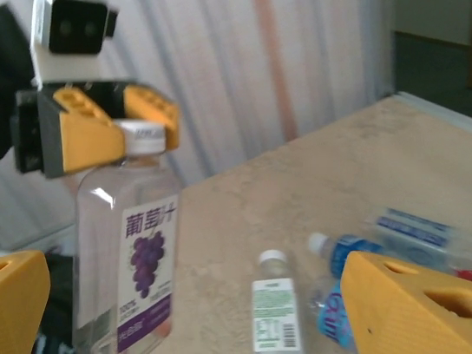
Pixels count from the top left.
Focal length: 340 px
**Tell the distance of the fingers tips to the white-capped bottle located at (274, 306).
[A] 65.9 cm
[B] 111.0 cm
[C] 39.1 cm
[D] 23.2 cm**
C

**Tell the distance of the fingers tips to the purple grape label located at (129, 259).
[A] 28.0 cm
[B] 12.8 cm**
B

